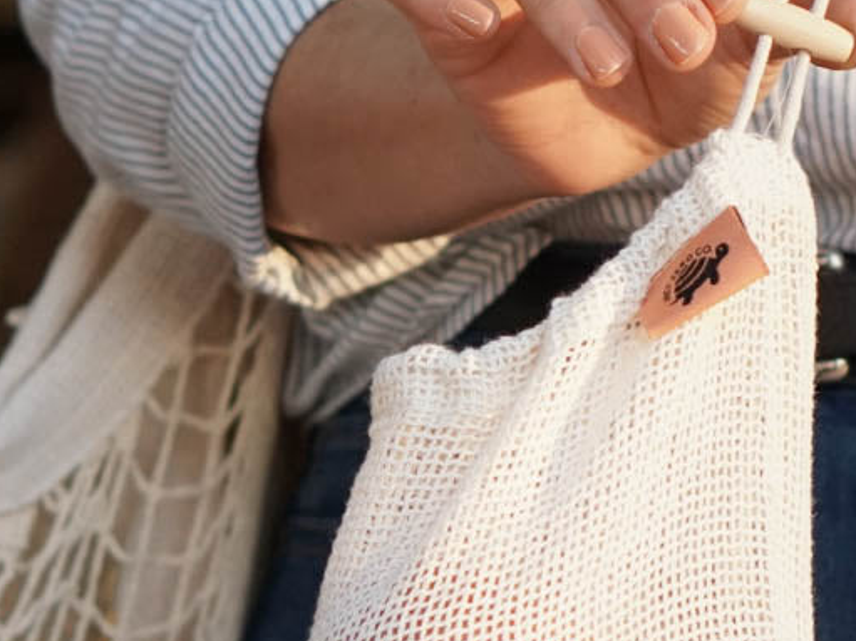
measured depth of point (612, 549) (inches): 31.0
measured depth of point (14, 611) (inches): 40.4
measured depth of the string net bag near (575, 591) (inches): 30.7
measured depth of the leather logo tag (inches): 31.8
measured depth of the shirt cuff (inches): 38.0
